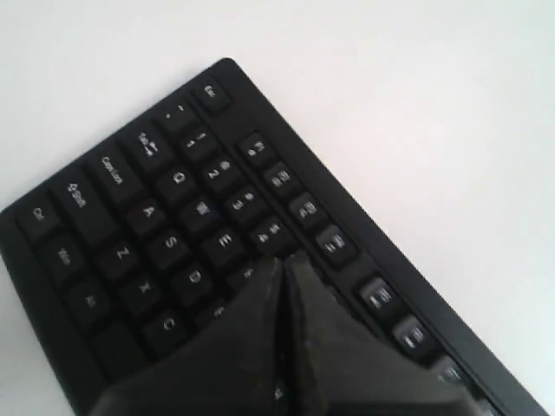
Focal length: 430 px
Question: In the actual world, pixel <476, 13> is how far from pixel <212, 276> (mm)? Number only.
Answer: 201

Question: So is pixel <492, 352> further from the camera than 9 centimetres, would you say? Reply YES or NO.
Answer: YES

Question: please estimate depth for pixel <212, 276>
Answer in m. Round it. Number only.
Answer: 0.18

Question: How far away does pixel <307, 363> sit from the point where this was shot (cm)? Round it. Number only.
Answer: 7

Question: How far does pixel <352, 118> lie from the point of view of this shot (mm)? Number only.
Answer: 221

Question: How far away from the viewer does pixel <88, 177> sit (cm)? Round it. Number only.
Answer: 20

